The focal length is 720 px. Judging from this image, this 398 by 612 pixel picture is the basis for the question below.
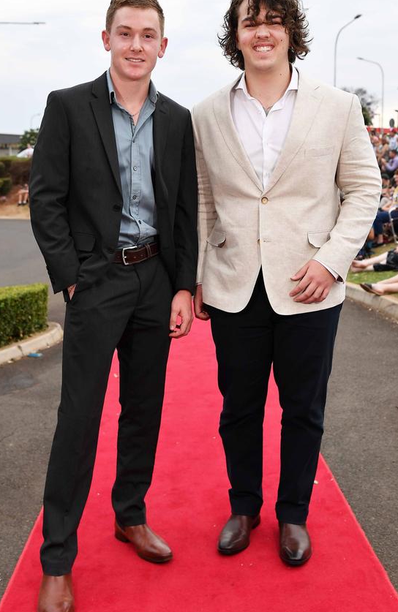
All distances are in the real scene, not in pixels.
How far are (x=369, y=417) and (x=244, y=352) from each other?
229 centimetres

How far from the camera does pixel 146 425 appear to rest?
3185 millimetres

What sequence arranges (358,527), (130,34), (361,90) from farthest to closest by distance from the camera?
(361,90), (358,527), (130,34)

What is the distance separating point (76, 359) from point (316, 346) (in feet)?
3.35

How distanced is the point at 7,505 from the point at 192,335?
4264 millimetres

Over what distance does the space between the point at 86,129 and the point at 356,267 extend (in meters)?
9.68

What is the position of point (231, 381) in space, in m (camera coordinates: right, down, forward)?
(0.15, 0.34, 3.26)

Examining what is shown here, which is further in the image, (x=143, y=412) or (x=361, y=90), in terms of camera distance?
(x=361, y=90)

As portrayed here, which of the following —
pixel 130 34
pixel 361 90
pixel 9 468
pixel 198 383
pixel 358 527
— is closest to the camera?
pixel 130 34

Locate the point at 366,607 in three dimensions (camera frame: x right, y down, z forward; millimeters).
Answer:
(664, 1194, 2846)

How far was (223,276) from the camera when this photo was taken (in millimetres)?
3132

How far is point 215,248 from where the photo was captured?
10.5 ft

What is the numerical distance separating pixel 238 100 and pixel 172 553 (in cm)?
204

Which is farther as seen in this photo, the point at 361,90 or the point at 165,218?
the point at 361,90

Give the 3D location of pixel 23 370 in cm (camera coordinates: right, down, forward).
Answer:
(-161, 59, 661)

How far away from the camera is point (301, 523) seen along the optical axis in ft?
10.8

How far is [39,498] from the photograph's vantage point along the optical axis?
157 inches

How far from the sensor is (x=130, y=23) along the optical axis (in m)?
2.82

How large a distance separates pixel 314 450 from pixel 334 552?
48 cm

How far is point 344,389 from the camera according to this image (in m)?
5.82

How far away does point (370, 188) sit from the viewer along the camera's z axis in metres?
3.02

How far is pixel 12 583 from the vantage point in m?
3.08

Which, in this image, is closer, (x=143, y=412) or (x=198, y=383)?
(x=143, y=412)
